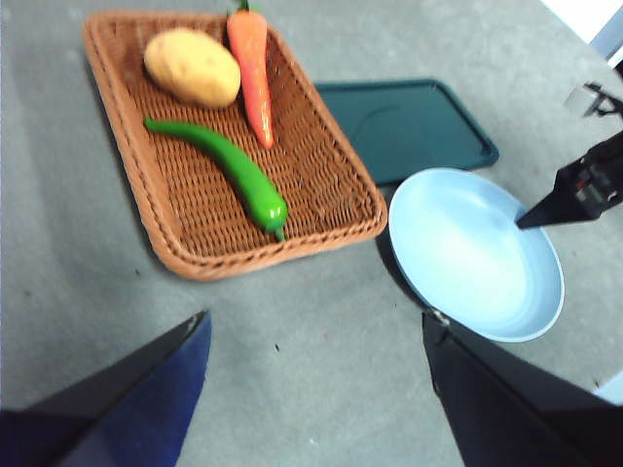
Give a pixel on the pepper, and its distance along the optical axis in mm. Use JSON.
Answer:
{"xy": [245, 178], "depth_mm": 379}

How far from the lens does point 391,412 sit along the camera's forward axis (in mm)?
350

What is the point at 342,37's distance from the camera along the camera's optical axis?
0.637 m

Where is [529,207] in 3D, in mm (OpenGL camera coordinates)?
(263, 33, -557)

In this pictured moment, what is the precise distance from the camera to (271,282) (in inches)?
14.89

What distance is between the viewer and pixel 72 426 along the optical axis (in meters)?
0.069

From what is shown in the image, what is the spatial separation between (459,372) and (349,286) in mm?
297

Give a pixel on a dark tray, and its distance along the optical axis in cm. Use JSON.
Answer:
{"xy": [410, 127], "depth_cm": 56.1}

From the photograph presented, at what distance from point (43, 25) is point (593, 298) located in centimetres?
66.5

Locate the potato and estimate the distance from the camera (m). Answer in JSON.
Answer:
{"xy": [192, 67], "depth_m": 0.403}

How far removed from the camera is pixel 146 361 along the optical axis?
96mm

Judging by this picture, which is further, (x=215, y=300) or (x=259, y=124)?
(x=259, y=124)

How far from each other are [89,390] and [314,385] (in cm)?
27.4

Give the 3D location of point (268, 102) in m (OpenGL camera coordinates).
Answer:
(-0.051, 0.132, -0.443)

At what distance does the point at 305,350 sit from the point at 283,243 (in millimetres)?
91

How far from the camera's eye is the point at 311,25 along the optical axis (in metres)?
0.628

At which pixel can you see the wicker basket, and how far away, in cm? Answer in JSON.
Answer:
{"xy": [321, 199], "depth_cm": 41.7}

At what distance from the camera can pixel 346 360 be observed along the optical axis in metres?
0.361

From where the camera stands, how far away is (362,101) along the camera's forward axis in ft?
1.835

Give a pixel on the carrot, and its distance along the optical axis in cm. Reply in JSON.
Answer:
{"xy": [252, 73], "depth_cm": 43.7}

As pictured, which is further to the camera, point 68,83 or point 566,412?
point 68,83

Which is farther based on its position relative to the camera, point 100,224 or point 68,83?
point 68,83
